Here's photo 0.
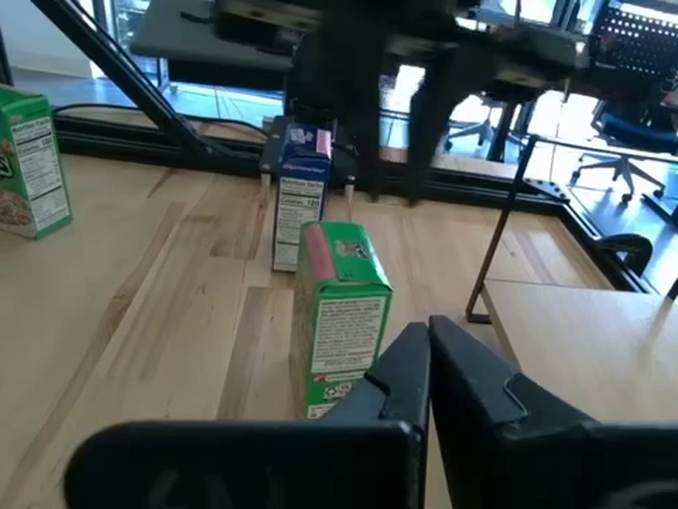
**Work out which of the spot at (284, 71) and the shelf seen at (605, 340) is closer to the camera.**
shelf seen at (605, 340)

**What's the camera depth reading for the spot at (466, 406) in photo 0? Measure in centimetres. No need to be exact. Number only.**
7

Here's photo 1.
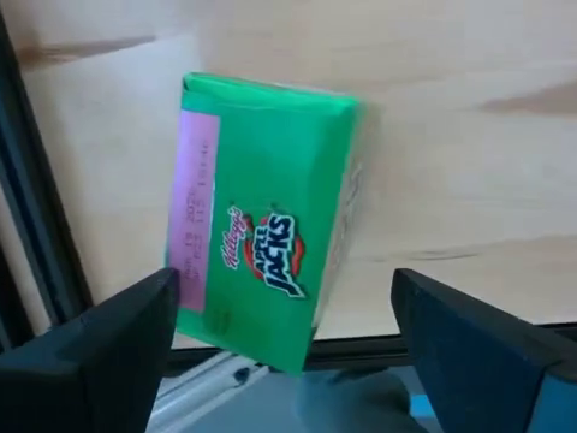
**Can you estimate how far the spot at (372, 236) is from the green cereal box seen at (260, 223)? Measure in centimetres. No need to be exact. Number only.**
13

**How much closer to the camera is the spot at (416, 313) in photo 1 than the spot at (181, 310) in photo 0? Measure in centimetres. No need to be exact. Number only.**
29

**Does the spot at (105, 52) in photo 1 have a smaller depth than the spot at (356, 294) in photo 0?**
yes

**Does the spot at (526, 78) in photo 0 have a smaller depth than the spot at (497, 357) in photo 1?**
no

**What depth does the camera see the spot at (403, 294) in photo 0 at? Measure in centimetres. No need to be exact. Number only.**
44

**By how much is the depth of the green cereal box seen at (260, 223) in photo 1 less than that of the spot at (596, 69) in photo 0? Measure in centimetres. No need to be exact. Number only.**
185

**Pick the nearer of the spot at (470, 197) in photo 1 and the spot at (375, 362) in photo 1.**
spot at (470, 197) in photo 1

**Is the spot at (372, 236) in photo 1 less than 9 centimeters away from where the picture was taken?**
no

